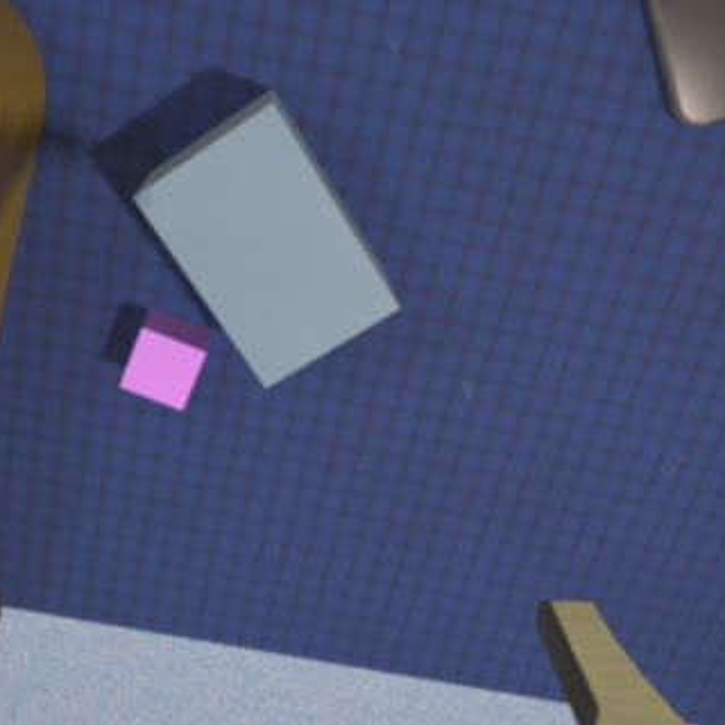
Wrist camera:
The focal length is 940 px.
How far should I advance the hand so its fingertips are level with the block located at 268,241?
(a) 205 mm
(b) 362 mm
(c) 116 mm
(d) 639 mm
a
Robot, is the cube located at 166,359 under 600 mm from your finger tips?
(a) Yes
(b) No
a
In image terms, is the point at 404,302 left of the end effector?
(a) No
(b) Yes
a
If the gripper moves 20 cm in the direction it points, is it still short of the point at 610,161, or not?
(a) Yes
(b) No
a
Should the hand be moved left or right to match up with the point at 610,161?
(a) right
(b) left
a
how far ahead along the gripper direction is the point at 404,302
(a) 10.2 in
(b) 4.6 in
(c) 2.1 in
a
